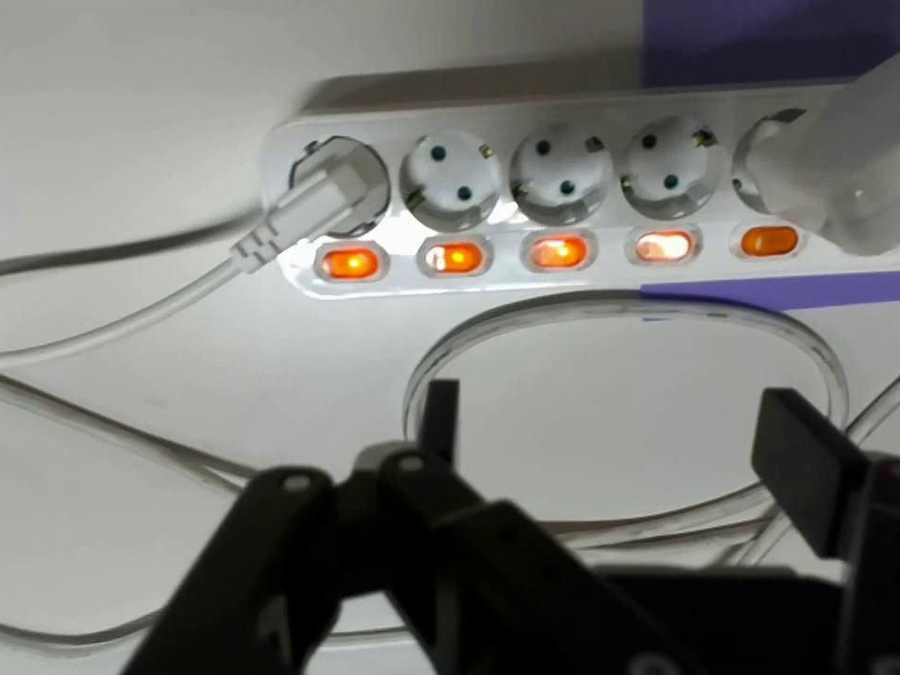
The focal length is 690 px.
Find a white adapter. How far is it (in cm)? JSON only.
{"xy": [860, 167], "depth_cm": 19.0}
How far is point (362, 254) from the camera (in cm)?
27.8
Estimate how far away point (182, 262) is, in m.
0.314
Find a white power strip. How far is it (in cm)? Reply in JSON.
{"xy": [592, 172], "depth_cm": 26.5}
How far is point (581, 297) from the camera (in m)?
0.324
